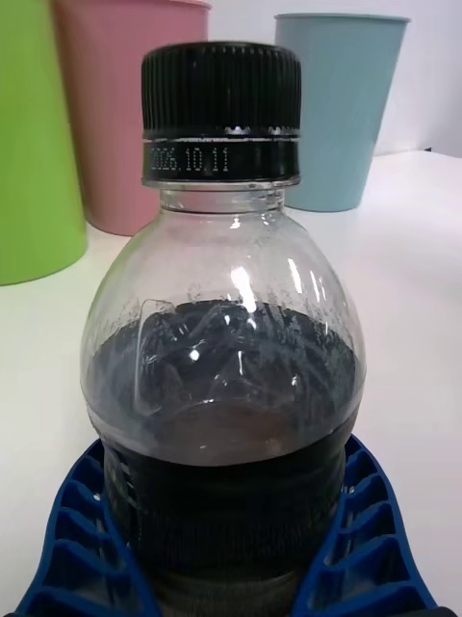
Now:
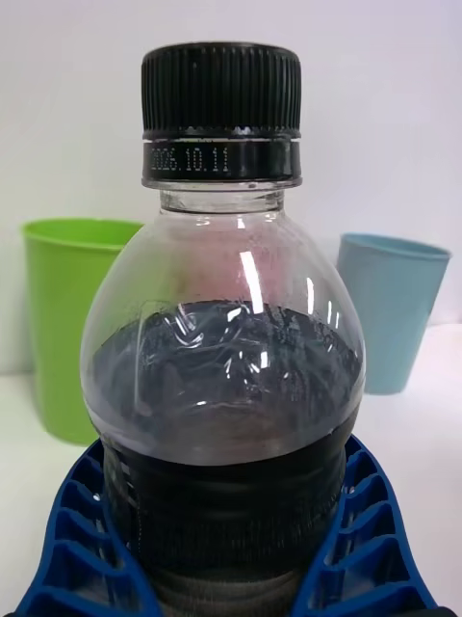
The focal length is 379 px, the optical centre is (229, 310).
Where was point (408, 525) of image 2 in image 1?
[361, 310]
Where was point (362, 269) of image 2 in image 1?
[302, 51]
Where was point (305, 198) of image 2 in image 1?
out of view
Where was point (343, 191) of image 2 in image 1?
out of view
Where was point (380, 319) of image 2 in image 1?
[327, 116]
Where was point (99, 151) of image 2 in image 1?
out of view
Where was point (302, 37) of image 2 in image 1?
out of view
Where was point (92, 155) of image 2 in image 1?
out of view
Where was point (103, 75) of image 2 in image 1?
out of view
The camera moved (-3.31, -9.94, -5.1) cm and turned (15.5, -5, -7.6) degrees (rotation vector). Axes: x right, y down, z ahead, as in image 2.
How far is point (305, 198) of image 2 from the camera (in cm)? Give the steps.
Same point in image 1: out of view, so can't triangulate
Estimated depth ≈ 62.9 cm
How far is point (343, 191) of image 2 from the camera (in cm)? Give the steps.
Same point in image 1: out of view, so can't triangulate
Estimated depth ≈ 65.4 cm
